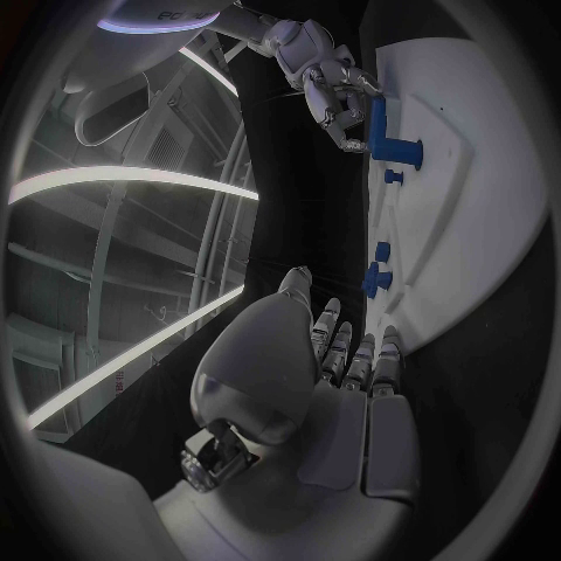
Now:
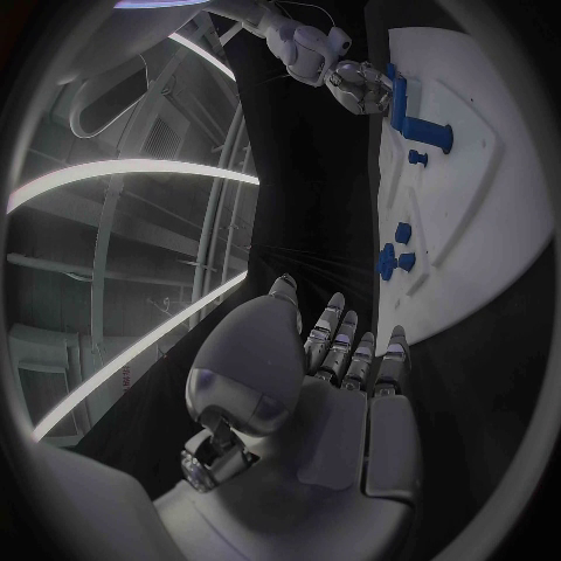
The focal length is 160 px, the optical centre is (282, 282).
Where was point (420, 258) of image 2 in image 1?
[396, 277]
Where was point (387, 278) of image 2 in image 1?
[372, 296]
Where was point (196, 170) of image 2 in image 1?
[198, 182]
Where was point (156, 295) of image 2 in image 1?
[153, 303]
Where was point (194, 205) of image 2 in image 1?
[195, 216]
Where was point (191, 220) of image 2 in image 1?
[191, 231]
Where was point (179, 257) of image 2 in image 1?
[178, 267]
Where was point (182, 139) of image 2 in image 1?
[186, 151]
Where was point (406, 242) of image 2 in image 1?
[385, 261]
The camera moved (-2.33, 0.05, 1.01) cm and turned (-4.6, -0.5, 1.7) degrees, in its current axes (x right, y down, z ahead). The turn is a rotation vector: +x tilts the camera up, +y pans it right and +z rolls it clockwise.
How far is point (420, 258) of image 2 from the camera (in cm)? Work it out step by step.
Match in image 1: (396, 277)
Lens distortion: too large to triangulate
Estimated depth ≈ 12.3 cm
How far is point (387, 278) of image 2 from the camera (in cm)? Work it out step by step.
Match in image 1: (372, 296)
Lens distortion: too large to triangulate
Estimated depth ≈ 24.0 cm
